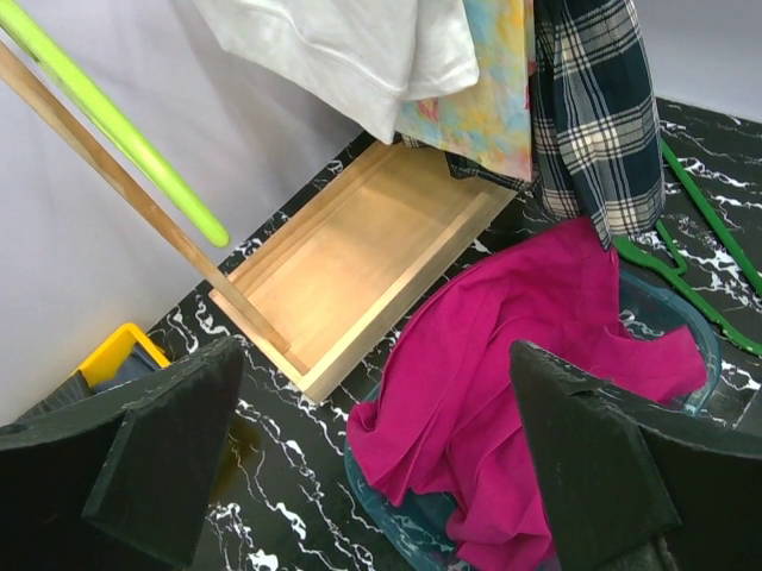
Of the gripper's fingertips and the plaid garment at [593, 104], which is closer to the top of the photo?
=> The plaid garment at [593, 104].
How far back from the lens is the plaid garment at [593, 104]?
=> 388 mm.
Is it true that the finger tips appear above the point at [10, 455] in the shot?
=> Yes.
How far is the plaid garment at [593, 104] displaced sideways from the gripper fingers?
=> 178 mm right.
